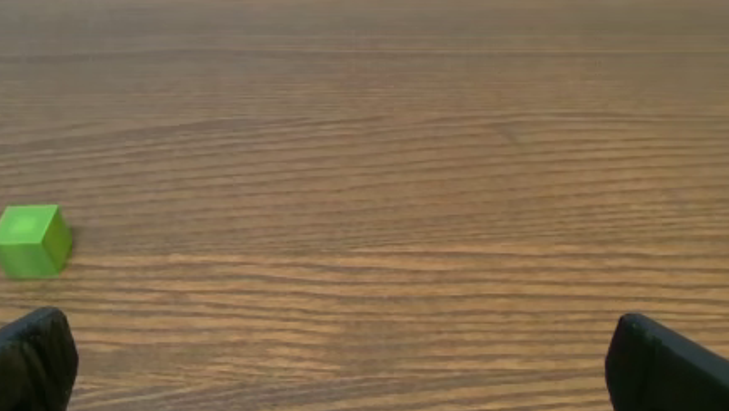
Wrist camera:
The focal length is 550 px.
- Quick check: fingertips to the green cube, along the approach axis, how far in centimetres? Roughly is fine. Use a full sentence.
- The gripper's remaining advance to be level with the green cube is 14 centimeters.
- Looking at this frame, should the TCP go left to align with the green cube?
- Yes
